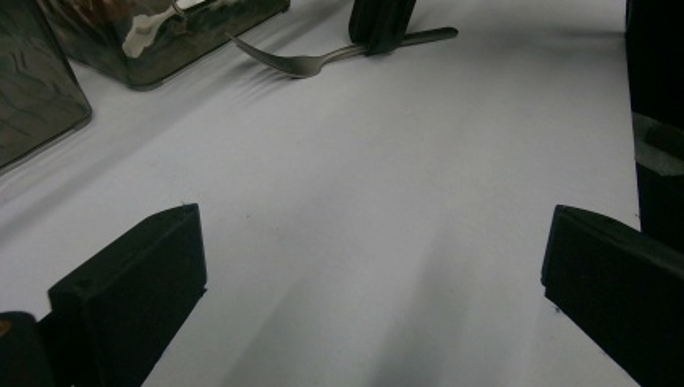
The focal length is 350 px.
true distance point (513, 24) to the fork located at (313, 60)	21.2 cm
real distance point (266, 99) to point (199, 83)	4.3 cm
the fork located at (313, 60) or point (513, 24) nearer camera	the fork located at (313, 60)
